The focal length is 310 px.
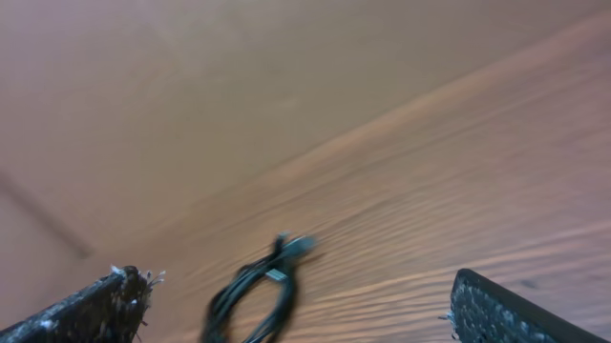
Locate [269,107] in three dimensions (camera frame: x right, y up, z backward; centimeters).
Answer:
(-6.7, 12.7, -62.6)

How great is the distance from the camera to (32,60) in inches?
25.27

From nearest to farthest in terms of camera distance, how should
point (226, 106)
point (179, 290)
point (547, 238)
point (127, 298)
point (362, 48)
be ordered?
point (127, 298), point (547, 238), point (179, 290), point (362, 48), point (226, 106)

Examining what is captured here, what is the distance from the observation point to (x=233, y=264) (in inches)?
18.40

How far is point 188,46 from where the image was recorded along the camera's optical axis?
58.4cm

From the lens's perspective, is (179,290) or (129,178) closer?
(179,290)

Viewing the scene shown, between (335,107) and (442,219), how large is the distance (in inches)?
13.69

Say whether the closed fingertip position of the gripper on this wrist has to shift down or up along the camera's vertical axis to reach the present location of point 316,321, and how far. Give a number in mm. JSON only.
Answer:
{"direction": "down", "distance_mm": 115}

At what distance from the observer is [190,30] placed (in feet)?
1.864

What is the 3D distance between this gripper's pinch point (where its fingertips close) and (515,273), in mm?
222

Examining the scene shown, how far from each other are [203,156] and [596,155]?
656mm

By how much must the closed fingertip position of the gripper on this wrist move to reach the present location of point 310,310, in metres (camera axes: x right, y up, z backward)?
(0.008, -0.110, -0.223)

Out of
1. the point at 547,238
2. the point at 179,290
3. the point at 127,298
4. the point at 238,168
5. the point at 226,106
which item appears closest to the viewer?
the point at 127,298

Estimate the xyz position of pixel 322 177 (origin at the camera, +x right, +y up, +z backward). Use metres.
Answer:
(0.033, -0.013, -0.532)

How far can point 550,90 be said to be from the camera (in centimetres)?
38.3

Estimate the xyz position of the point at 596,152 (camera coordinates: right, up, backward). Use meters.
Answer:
(0.268, 0.016, -0.280)

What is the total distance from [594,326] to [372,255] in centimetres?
17.6

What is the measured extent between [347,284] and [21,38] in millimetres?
781

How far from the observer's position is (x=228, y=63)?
0.591m

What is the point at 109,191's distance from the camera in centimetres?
81.5

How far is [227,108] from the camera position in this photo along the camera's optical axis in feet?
2.101

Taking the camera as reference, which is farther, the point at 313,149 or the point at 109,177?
the point at 109,177

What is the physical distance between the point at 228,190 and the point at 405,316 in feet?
1.790

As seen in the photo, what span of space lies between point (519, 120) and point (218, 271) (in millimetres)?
461

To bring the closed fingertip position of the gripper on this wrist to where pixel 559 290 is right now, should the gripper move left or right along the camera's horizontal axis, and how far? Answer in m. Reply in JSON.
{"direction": "right", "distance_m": 0.179}

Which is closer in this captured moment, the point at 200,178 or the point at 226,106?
the point at 226,106

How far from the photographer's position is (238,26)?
55.3 centimetres
